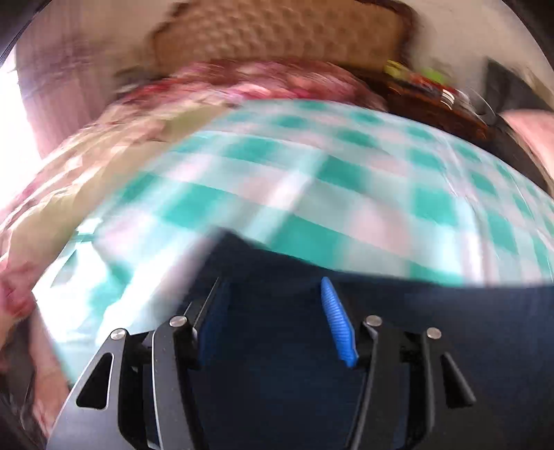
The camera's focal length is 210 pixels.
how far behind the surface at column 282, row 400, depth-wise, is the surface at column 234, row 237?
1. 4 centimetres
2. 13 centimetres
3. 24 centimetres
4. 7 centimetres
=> 4
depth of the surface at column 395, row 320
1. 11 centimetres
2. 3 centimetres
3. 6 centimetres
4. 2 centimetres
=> 1
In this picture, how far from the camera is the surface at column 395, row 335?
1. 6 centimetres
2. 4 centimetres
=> 1
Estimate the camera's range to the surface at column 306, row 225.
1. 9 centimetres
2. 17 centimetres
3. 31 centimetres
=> 2
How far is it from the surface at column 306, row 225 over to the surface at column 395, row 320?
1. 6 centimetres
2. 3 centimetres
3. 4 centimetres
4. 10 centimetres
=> 4
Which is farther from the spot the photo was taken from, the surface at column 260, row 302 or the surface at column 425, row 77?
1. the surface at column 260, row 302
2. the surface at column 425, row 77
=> 2
